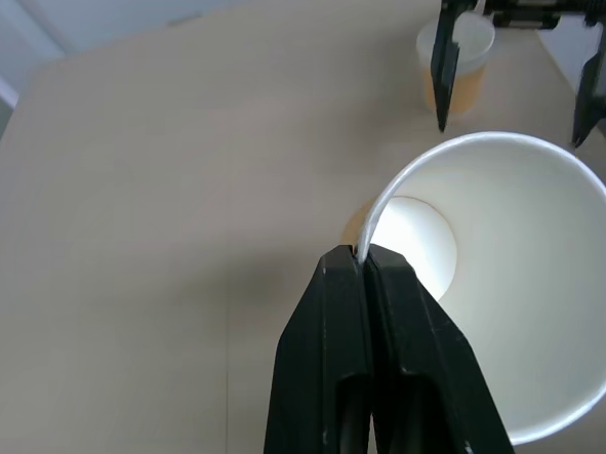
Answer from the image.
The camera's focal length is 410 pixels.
How distant is point (395, 256) from point (597, 384)? Use centimetres. ~5.2 cm
what's the gap in depth from point (395, 256) to point (426, 241)
Use centimetres. ~7.5 cm
What's the distance from my viewpoint to point (593, 85)? Use centimetres. ~20.6 cm
